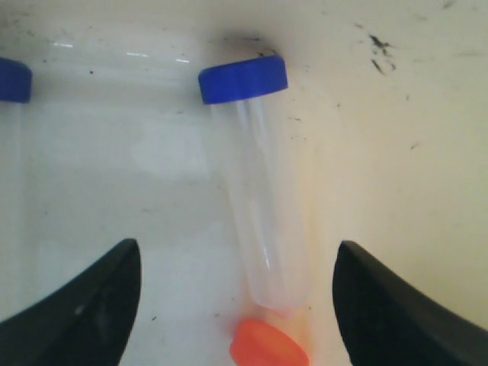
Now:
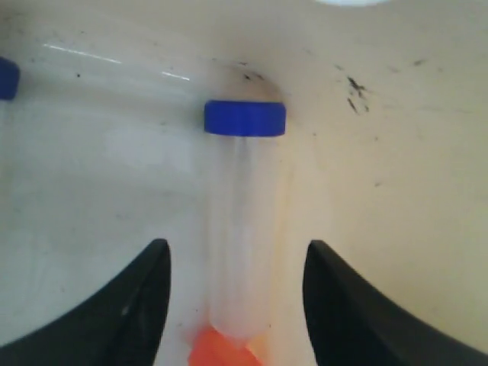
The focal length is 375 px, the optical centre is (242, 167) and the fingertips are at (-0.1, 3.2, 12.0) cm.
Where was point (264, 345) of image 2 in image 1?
[306, 327]
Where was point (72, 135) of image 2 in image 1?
[90, 133]
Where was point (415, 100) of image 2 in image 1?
[448, 48]
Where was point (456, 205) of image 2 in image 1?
out of view
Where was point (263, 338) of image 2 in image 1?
[304, 320]
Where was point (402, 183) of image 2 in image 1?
[442, 141]
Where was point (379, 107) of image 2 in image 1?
[407, 63]
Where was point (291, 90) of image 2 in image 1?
[308, 60]
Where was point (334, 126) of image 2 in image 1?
[359, 93]
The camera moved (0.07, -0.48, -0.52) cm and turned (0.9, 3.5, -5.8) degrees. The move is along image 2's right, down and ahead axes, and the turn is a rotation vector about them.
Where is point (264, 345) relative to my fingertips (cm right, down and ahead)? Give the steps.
Match in image 1: (306, 327)
Lens distortion: small
Without the rotation = (306, 327) rotated by (-0.9, -3.5, 5.8) degrees = (266, 337)
Shift in y = 337 - 345 = -8 px, too small to triangulate
Estimated depth ≈ 17.9 cm
Right of the camera = (x - centre x) · depth / focal length = (264 - 242) · 17.9 / 375 = 1.1 cm
Down from the camera = (y - centre y) · depth / focal length = (345 - 167) · 17.9 / 375 = 8.5 cm
Offset = (right, down, depth) - fingertips = (1.1, 8.5, 17.9) - (-0.1, 3.2, 12.0) = (1.2, 5.3, 5.9) cm
Between the fingers? no
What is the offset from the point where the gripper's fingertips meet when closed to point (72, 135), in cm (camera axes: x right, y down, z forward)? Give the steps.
Match in image 1: (90, 133)
Lens distortion: small
Without the rotation = (90, 133) rotated by (-0.9, -3.5, 5.8) degrees = (67, 121)
Shift in y = 121 - 135 = -14 px
Pixels from centre = 121 - 167 = -46 px
Depth = (focal length · move down - pixels from centre · move ahead) / shift = (375 · (-0.48) - (-46) · (-0.52)) / (-14) = (-180 - 23.92) / (-14) = -203.92 / (-14) = 14.6 cm
Right of the camera = (x - centre x) · depth / focal length = (72 - 242) · 14.6 / 375 = -6.6 cm
Down from the camera = (y - centre y) · depth / focal length = (135 - 167) · 14.6 / 375 = -1.2 cm
Offset = (right, down, depth) - fingertips = (-6.6, -1.2, 14.6) - (-0.1, 3.2, 12.0) = (-6.5, -4.4, 2.6) cm
Between the fingers? no
